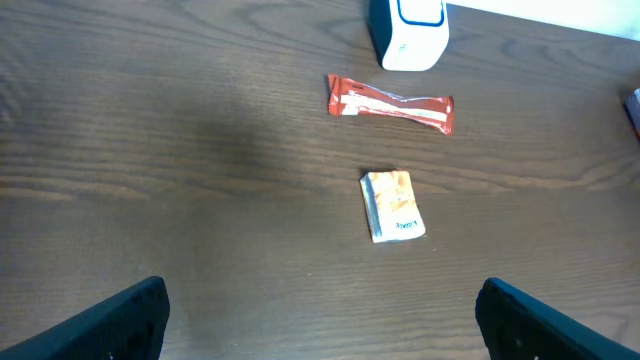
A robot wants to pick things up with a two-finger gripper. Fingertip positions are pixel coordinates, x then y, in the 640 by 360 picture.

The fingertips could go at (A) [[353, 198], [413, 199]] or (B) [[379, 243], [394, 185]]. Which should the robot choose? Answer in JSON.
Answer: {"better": "A", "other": "finger_hits_object"}

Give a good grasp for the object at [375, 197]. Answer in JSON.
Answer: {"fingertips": [[352, 212], [420, 210]]}

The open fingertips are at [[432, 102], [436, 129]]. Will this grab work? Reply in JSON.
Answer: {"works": false, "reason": "off_balance"}

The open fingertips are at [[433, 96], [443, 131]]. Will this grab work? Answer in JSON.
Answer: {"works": false, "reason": "off_balance"}

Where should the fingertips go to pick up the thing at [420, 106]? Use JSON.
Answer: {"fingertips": [[390, 89], [395, 134]]}

